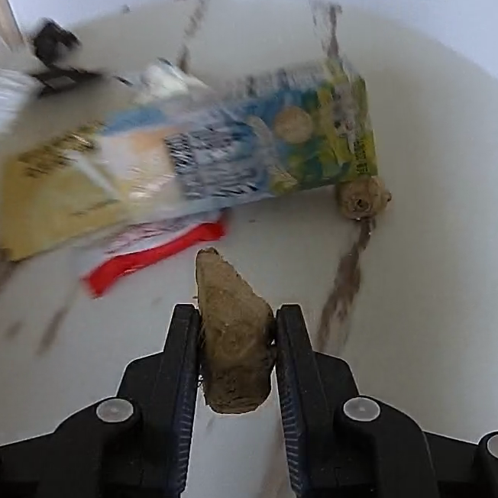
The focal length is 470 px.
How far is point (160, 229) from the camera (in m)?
0.212
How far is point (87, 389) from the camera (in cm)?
16.5
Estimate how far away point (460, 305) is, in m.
0.168
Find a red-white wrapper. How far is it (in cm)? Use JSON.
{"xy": [153, 250], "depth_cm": 20.8}
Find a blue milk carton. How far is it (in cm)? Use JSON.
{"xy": [260, 147], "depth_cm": 18.5}
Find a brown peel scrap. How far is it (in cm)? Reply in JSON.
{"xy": [230, 322], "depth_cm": 10.8}
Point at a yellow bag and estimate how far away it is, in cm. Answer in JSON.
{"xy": [54, 200], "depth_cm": 23.6}
